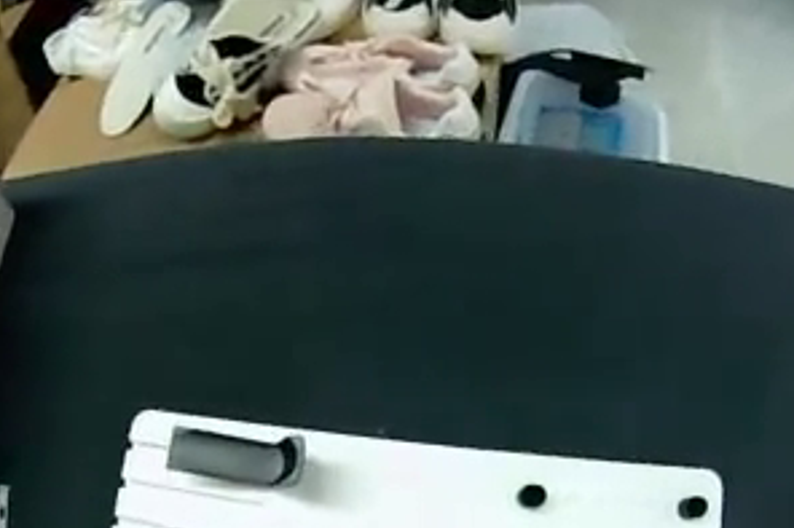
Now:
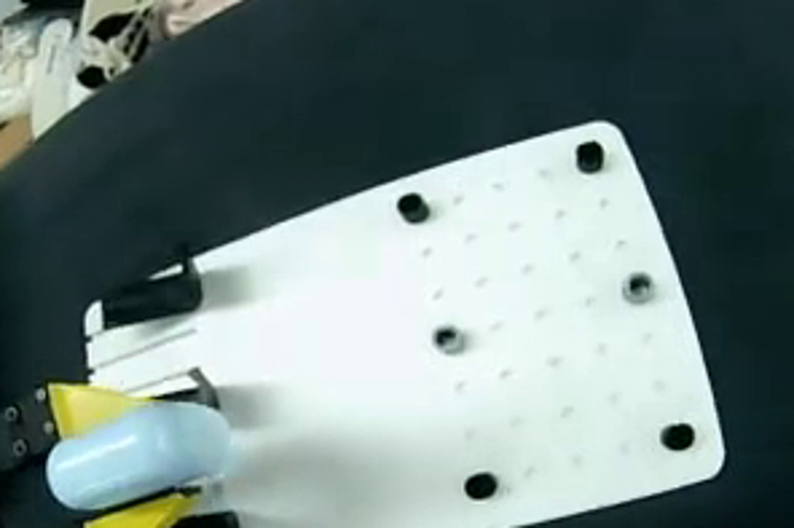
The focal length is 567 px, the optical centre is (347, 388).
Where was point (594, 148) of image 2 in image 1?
[699, 502]
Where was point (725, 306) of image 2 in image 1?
out of view
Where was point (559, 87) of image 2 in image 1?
[692, 428]
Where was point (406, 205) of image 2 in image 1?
[528, 492]
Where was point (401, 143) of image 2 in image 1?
[540, 411]
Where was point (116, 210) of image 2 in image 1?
[208, 311]
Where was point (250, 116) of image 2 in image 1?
[396, 294]
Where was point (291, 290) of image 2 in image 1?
[381, 513]
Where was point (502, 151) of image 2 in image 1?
[626, 468]
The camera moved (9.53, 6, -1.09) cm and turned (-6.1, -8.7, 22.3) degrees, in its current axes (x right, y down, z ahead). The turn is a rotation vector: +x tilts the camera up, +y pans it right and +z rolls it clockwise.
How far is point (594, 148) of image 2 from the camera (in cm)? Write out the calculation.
Match in image 1: (699, 502)
Lens distortion: too large to triangulate
Depth ~ 20.3 cm
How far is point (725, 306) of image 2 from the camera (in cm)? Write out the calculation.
Match in image 1: out of view, so can't triangulate
Depth ~ 19.6 cm
